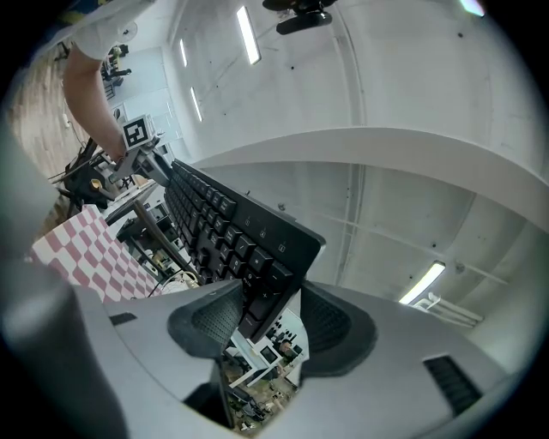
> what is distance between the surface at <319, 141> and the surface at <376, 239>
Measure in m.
~2.45 m
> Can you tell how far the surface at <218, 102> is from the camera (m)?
That's 2.95 m.
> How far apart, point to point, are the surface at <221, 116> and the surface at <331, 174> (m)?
roughly 3.61 m
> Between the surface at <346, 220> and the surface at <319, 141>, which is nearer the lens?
The surface at <319, 141> sits closer.
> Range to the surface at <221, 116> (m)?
Around 3.20 m.
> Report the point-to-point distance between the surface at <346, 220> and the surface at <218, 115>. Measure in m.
Best guess: 4.63 m.
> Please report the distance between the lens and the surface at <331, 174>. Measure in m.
2.20 m from the camera.
